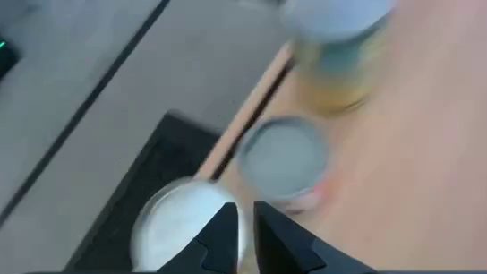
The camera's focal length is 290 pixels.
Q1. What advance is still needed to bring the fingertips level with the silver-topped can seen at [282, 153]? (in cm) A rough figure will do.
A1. roughly 9 cm

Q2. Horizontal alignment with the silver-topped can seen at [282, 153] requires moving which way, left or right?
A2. right

